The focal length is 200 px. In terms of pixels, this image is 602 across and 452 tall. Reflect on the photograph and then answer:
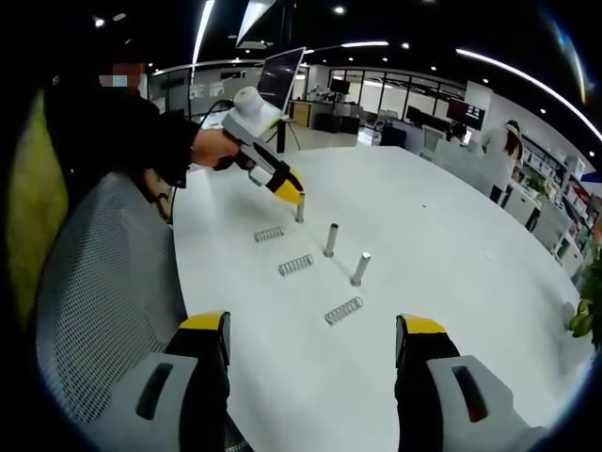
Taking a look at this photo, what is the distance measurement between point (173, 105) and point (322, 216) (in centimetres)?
659.1

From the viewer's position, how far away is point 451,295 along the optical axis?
0.264 meters

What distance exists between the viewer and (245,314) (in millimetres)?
224

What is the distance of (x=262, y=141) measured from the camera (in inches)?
12.81

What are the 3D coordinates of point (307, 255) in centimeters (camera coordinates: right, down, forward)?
(-0.4, 4.1, 31.3)

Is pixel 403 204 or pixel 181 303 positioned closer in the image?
pixel 181 303

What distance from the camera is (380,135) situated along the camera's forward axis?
4526 mm

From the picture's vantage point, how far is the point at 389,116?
15.092ft

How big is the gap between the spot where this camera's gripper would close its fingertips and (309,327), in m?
0.110

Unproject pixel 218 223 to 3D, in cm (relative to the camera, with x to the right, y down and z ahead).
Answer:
(-17.4, -1.1, 35.4)

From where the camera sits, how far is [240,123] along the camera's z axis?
0.241 metres

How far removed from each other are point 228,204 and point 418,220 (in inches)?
17.32

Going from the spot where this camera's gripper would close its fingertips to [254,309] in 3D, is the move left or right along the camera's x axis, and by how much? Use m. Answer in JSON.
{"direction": "left", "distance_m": 0.074}

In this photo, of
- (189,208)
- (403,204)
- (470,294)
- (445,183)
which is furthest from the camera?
(445,183)

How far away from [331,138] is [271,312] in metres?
4.453

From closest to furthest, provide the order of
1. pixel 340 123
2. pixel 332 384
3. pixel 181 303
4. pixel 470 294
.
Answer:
pixel 332 384 < pixel 181 303 < pixel 470 294 < pixel 340 123

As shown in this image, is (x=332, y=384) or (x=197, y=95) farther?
(x=197, y=95)

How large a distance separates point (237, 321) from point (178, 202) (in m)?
0.340

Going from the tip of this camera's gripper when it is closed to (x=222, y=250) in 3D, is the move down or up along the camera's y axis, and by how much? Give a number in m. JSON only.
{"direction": "up", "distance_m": 0.027}

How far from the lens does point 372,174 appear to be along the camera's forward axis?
2.023ft

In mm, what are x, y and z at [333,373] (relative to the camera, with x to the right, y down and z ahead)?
(26, 157, 176)

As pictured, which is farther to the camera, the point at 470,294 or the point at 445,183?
the point at 445,183

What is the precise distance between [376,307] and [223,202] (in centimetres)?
36.5

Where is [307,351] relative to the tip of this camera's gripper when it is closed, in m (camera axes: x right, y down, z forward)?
(-0.007, 0.076, 0.070)

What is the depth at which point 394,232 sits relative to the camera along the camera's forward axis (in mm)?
384

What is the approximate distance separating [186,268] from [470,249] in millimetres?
590

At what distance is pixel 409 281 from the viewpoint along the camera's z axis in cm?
28.6
